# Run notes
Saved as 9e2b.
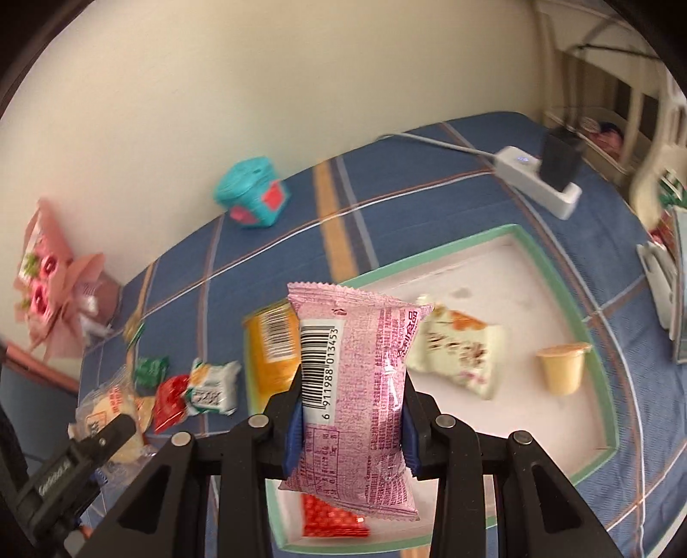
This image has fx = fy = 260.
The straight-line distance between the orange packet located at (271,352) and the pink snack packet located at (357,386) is fourteen centimetres.
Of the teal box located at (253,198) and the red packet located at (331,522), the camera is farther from the teal box.
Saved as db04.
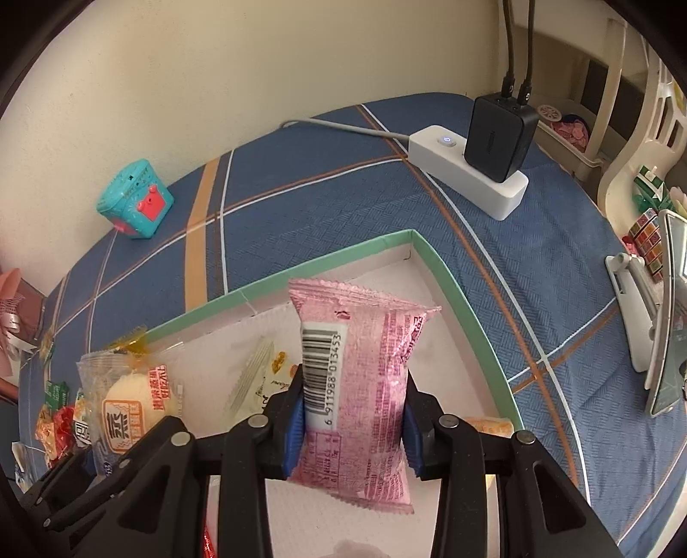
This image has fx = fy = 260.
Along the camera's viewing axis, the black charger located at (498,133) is fourteen centimetres out.
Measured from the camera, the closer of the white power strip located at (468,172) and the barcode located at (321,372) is the barcode.
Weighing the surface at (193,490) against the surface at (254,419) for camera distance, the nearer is the surface at (193,490).
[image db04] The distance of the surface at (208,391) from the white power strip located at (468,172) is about twenty-seven centimetres.
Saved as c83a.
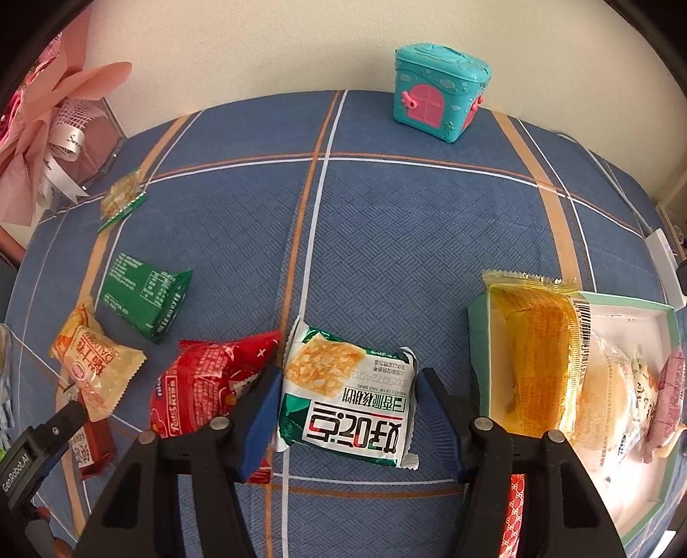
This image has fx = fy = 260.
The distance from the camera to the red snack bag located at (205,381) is nine centimetres.
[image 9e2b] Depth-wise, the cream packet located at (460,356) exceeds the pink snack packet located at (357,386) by ten centimetres.
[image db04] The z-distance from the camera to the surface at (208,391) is seventeen centimetres.
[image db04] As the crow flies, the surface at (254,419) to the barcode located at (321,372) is three centimetres.
